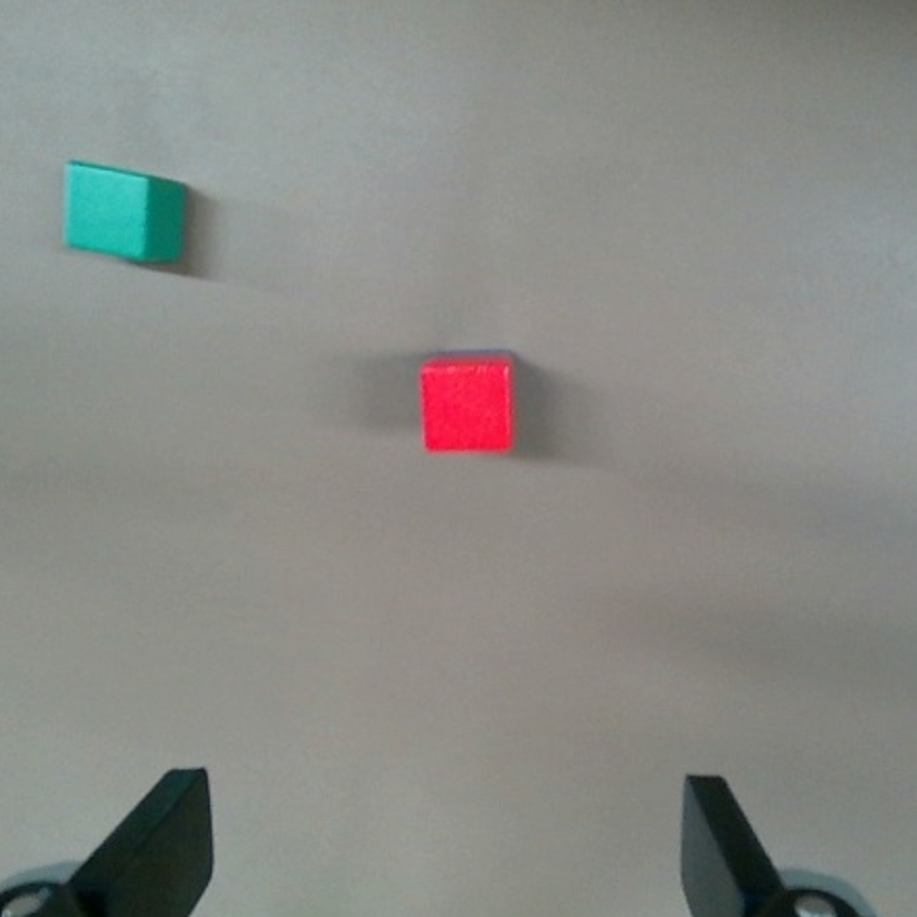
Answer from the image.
| the block at (121,213) offset above or below gripper aim (wrist camera) | up by 193mm |
| the block at (121,213) left/right of gripper | left |
| gripper advance to level with the block at (121,213) | 332mm |
